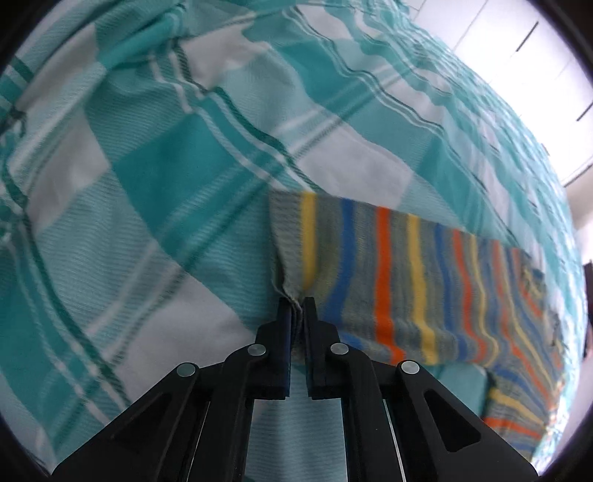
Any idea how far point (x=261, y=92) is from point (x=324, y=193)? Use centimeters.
9.1 centimeters
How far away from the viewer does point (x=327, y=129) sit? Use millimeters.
160 millimeters
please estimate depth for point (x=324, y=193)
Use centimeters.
14.0 centimeters
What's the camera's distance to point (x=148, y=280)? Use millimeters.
97 millimeters
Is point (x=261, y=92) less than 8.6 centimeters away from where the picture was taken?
No
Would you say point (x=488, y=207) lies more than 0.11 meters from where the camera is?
Yes
